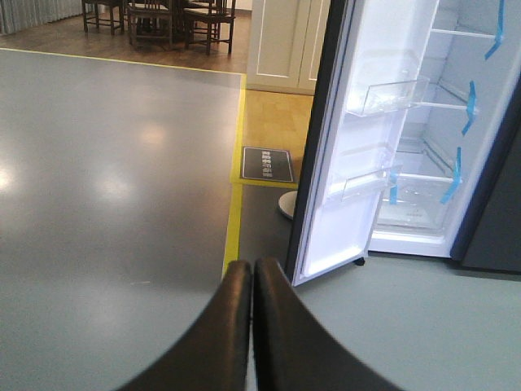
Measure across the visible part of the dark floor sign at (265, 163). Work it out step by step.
Real size: about 29.0 cm
Opposite edges: (241, 162), (291, 166)
Size in the image = sqrt((291 - 241)^2 + (166 - 162)^2) = 50 px
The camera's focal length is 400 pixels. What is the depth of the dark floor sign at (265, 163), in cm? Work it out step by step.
Distance from the camera = focal length * real size / size in the image = 400 * 29.0 / 50 = 232.0 cm
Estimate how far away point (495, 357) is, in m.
1.250
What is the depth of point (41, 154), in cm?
221.6
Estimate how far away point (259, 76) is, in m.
3.864
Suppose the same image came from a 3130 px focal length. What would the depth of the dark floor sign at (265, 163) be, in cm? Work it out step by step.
Distance from the camera = focal length * real size / size in the image = 3130 * 29.0 / 50 = 1815.4 cm
